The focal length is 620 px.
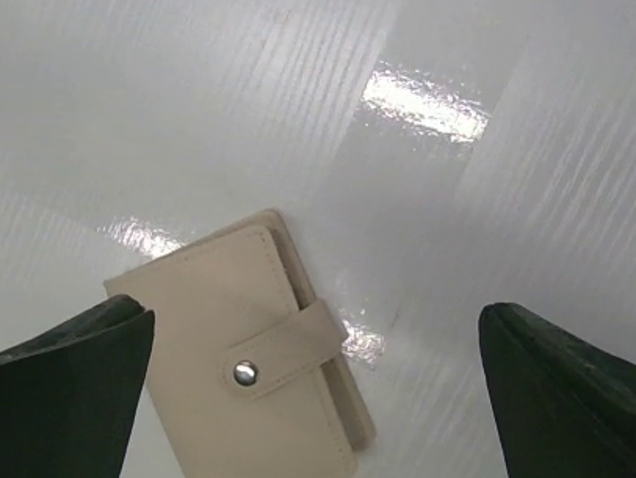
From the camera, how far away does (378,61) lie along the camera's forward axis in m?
0.235

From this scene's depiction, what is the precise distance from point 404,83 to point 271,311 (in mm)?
100

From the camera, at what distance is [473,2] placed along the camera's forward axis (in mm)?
227

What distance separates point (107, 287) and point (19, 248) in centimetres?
4.9

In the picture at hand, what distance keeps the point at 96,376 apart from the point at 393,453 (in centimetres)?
16.3

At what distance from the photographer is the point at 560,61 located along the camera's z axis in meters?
0.223

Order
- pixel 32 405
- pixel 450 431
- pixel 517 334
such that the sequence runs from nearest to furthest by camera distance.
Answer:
pixel 32 405 < pixel 517 334 < pixel 450 431

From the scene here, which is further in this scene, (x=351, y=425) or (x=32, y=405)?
(x=351, y=425)

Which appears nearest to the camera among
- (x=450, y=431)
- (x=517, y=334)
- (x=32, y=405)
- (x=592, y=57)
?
(x=32, y=405)

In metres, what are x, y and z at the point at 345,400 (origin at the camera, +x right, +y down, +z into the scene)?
(0.011, 0.064, 0.244)

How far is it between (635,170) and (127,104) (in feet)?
0.657

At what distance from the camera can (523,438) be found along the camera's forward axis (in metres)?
0.117

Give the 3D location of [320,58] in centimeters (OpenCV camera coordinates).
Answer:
(0.1, -7.0, 23.9)

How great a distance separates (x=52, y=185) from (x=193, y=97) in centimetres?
7.4

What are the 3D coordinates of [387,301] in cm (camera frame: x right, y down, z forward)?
(2.8, 2.5, 24.3)

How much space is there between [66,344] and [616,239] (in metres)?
0.195

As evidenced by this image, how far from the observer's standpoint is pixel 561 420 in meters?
0.099

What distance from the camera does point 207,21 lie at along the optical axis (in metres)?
0.246

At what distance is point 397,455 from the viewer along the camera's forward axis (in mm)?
247

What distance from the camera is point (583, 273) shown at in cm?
22.8

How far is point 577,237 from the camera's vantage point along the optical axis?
228 mm

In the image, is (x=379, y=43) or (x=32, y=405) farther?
(x=379, y=43)

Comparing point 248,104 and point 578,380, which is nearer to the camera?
point 578,380
